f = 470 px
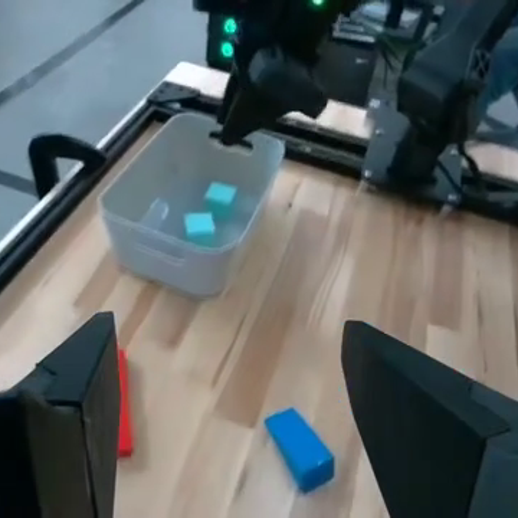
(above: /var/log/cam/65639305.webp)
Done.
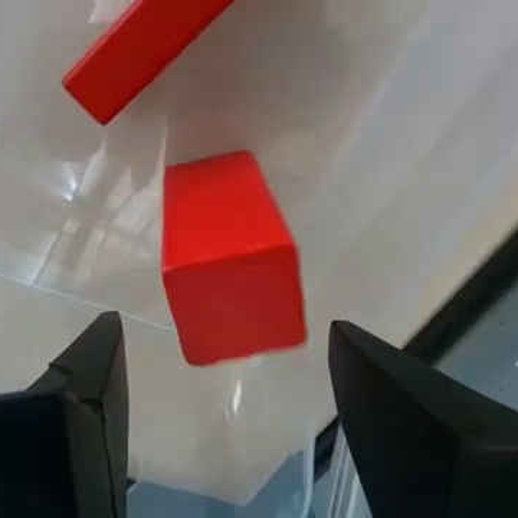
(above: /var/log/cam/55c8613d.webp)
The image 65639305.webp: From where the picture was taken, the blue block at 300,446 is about 0.366 meters away.
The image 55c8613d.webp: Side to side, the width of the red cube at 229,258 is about 0.029 meters.
